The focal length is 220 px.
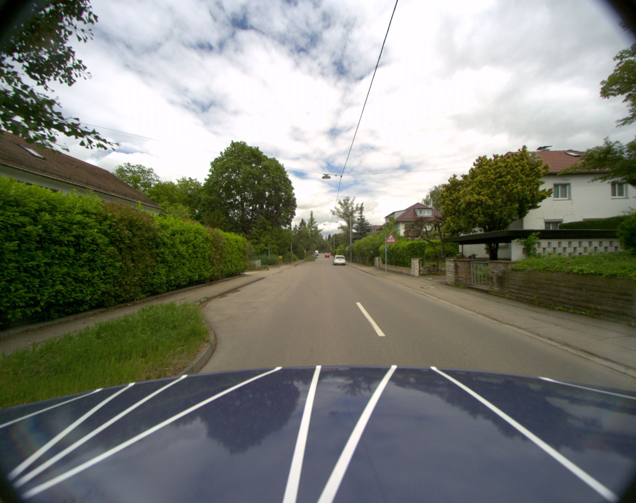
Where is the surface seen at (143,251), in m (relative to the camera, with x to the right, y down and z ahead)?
(-5.64, -0.08, 7.18)

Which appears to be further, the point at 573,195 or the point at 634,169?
the point at 573,195

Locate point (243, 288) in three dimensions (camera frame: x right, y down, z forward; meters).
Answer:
(-3.92, 1.78, 11.56)

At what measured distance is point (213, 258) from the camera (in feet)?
38.1

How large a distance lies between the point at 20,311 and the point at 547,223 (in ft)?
80.7

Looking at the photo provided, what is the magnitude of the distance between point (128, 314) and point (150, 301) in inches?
59.9

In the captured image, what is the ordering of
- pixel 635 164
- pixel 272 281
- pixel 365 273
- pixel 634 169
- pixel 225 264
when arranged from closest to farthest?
pixel 635 164, pixel 634 169, pixel 225 264, pixel 272 281, pixel 365 273

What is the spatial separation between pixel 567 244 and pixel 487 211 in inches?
168

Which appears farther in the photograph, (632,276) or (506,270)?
(506,270)

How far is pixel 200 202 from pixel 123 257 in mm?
37733

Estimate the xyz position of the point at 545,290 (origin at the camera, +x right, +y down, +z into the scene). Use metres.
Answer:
(5.98, 0.97, 5.91)

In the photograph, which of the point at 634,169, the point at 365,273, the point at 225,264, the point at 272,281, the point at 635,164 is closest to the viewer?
the point at 635,164

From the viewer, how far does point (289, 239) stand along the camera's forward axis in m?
34.7

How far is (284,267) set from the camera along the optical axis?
98.1 feet

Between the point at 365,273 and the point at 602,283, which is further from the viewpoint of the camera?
the point at 365,273

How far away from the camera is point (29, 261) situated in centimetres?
450

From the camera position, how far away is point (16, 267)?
4.26 metres

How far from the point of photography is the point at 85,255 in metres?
5.42

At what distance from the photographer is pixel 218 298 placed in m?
8.80

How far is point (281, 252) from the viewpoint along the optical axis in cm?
3560

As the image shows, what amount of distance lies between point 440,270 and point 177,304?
15.3 meters

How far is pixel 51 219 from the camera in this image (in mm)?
4877

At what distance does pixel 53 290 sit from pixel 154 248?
3.12 metres
